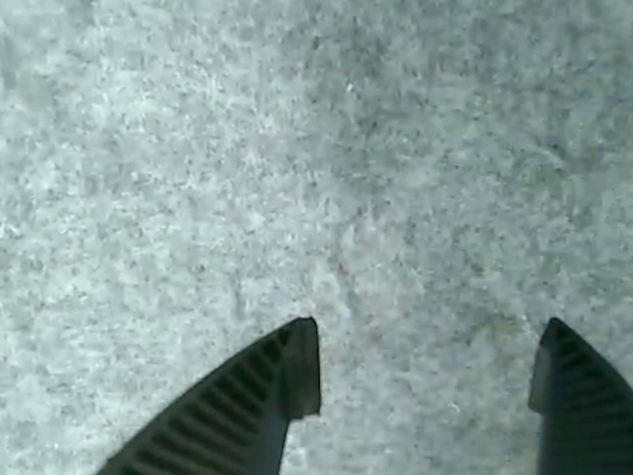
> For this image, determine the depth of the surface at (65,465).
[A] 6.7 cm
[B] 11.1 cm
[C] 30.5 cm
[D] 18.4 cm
[D] 18.4 cm
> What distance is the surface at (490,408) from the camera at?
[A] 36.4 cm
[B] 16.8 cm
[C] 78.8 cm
[B] 16.8 cm
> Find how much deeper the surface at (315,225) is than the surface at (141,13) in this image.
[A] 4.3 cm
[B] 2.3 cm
[B] 2.3 cm
